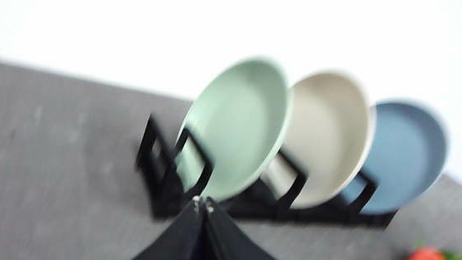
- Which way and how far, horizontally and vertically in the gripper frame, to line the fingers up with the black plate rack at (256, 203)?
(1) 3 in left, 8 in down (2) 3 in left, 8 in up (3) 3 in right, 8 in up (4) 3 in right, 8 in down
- (4) 3 in right, 8 in down
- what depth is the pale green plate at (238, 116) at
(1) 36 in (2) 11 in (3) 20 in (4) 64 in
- (3) 20 in
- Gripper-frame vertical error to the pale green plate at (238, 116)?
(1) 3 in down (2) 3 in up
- (1) 3 in down
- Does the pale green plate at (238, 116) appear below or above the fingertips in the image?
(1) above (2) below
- (1) above
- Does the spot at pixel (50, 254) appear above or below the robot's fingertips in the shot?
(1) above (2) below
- (2) below
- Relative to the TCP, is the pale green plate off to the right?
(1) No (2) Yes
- (2) Yes
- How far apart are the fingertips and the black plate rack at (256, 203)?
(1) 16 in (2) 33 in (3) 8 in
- (1) 16 in
